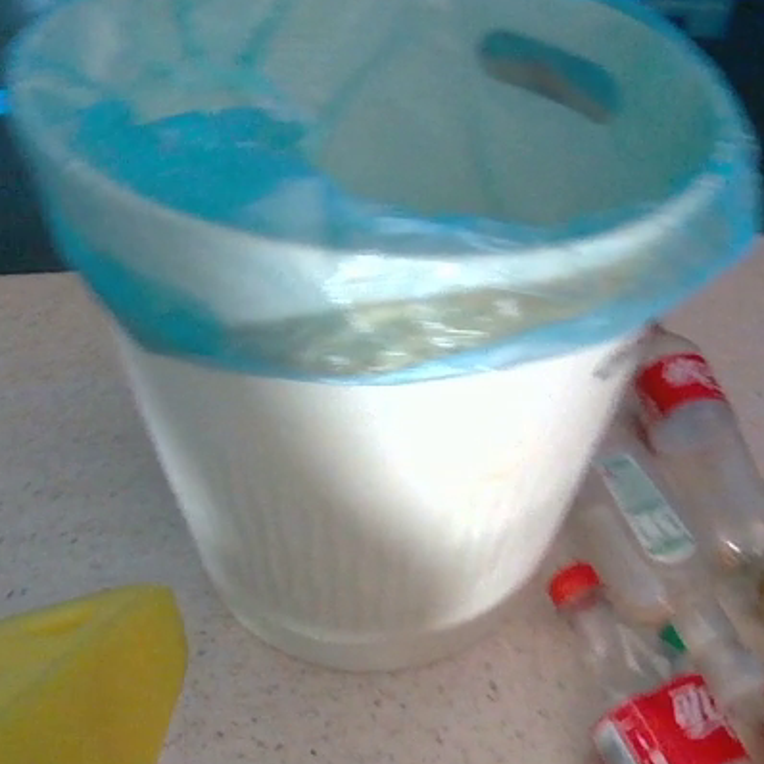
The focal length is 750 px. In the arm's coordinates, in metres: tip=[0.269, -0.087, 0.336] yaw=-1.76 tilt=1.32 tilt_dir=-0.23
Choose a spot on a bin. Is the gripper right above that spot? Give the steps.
Bin: pixel (377, 490)
Spot straight below the gripper: below the picture
Gap right in the picture: about -0.025 m
Gap up in the picture: about 0.121 m
Picture right, in the arm's axes = (cos(yaw), sin(yaw)) = (cos(-1.76), sin(-1.76)) = (-0.188, -0.982)
Picture up, in the arm's axes = (-sin(yaw), cos(yaw)) = (0.982, -0.188)
Move = gap right * picture right + gap up * picture up = -0.025 * (-0.188, -0.982) + 0.121 * (0.982, -0.188) = (0.124, 0.002) m
New position = tip + move = (0.269, -0.087) + (0.124, 0.002) = (0.393, -0.085) m
Distance to move = sqrt(0.124^2 + 0.002^2) = 0.124 m
Lined up (within 0.02 m)? 0.124 >= 0.02, so no
